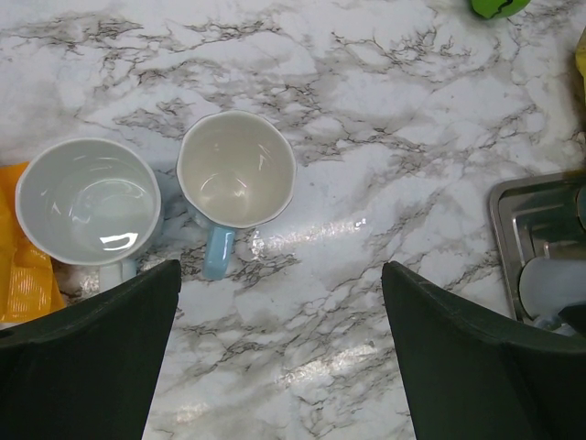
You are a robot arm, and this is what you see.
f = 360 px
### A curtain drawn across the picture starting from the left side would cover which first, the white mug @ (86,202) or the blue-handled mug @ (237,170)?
The white mug

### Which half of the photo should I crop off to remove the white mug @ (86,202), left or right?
Left

